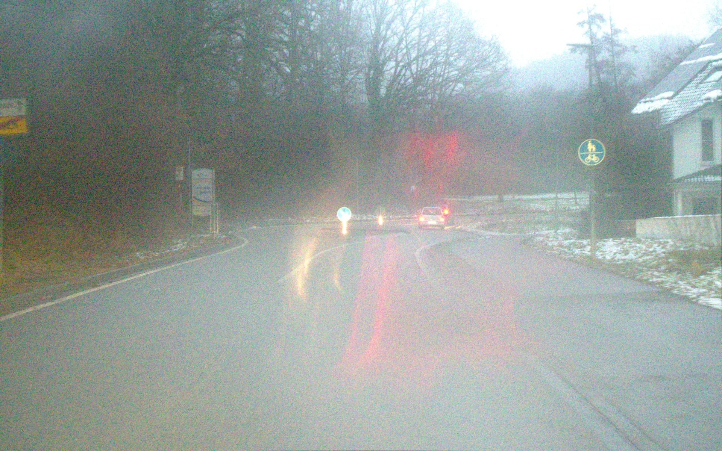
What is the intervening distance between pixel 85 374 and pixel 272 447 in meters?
3.67

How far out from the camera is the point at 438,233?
258 feet

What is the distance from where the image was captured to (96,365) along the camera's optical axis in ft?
38.5

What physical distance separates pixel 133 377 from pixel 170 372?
1.53 feet

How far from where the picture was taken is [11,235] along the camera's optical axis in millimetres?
23647

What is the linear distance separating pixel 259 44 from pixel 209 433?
175 feet

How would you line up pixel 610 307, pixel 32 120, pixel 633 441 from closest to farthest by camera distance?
1. pixel 633 441
2. pixel 610 307
3. pixel 32 120

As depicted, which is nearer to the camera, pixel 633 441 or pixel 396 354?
pixel 633 441

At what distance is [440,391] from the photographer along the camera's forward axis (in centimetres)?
1054

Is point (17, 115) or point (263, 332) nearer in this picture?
point (263, 332)

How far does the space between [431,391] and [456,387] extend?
22cm

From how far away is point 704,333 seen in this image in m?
14.8

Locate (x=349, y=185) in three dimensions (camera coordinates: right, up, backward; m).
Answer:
(-0.38, 1.48, -54.75)

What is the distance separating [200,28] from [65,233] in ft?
84.0

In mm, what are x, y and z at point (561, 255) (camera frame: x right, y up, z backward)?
(5657, -960, -35887)

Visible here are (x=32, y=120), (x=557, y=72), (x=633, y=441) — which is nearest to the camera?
(x=633, y=441)

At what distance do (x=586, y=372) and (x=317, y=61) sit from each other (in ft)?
160

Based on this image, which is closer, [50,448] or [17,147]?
[50,448]

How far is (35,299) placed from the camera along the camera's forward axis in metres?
18.7

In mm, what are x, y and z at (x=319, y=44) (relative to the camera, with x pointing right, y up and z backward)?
(-1840, 8244, -60469)

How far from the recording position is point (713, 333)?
14.8 m

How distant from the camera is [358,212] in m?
54.8

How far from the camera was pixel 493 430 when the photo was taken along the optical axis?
341 inches
